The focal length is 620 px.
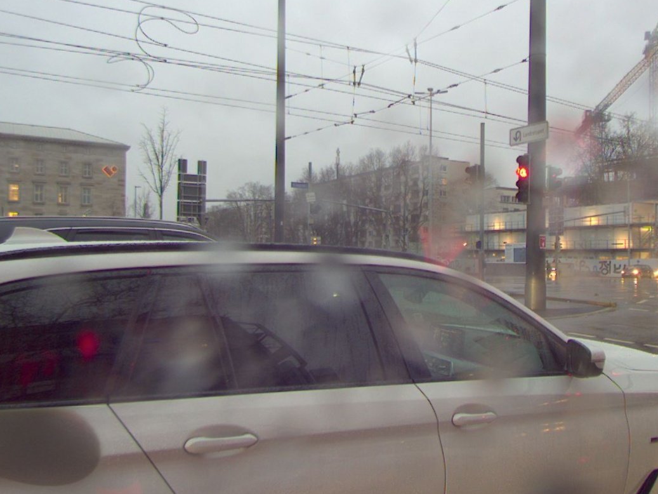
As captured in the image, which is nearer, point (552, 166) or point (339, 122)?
point (552, 166)

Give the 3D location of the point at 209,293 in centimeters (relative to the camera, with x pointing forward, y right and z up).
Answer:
(219, -42, -16)

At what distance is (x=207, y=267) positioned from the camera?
7.04ft

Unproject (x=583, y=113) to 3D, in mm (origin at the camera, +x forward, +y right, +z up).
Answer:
(14081, 5804, 2913)

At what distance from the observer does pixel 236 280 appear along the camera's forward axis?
2.19 m

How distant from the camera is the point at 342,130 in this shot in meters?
23.3

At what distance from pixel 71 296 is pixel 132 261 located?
0.20 m

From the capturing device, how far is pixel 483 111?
48.8 ft

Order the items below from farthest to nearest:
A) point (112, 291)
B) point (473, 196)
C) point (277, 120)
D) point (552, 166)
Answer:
point (277, 120) > point (473, 196) > point (552, 166) > point (112, 291)

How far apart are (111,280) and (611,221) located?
81457mm

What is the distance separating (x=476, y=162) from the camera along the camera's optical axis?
16.2 meters

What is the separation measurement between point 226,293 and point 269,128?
2145 cm

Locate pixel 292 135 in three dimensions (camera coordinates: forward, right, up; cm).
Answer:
(2324, -136, 397)

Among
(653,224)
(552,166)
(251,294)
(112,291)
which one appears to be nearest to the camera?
(112,291)

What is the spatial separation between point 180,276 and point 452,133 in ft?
45.1

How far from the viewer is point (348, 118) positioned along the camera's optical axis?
21102 mm

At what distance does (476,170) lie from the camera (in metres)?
16.0

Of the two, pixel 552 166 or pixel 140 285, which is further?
pixel 552 166

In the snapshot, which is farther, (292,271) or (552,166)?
(552,166)

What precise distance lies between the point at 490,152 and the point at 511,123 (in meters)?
0.81

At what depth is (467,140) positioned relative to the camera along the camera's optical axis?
1511cm

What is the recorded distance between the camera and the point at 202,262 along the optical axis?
6.95ft

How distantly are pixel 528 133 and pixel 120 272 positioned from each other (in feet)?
45.5
